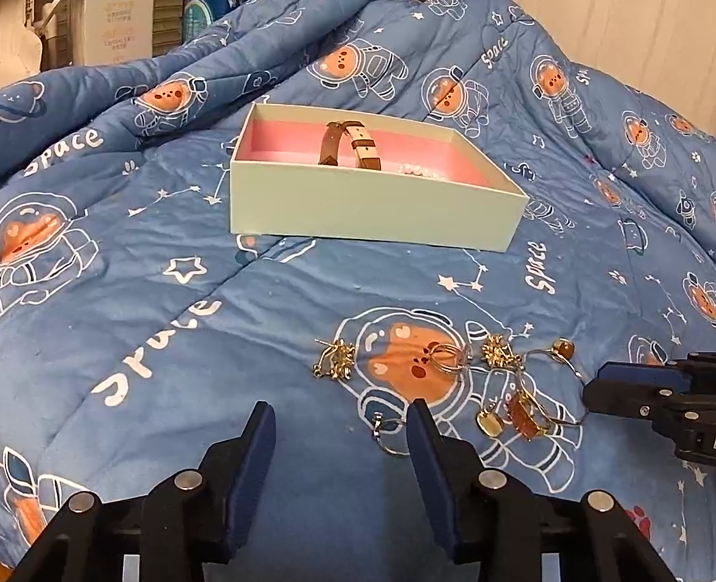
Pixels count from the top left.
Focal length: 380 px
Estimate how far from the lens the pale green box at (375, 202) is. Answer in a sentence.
From the viewpoint of this photo, the pale green box at (375, 202) is 0.227 m away.
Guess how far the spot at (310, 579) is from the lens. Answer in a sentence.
The image puts the spot at (310, 579) at a depth of 0.087 m.
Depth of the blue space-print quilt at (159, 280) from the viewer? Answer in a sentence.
In camera coordinates, the blue space-print quilt at (159, 280) has a depth of 0.172 m.
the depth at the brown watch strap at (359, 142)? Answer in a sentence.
The brown watch strap at (359, 142) has a depth from the camera of 0.249 m.
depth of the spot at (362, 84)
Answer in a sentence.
Relative to the camera, the spot at (362, 84) sits at a depth of 0.390 m.
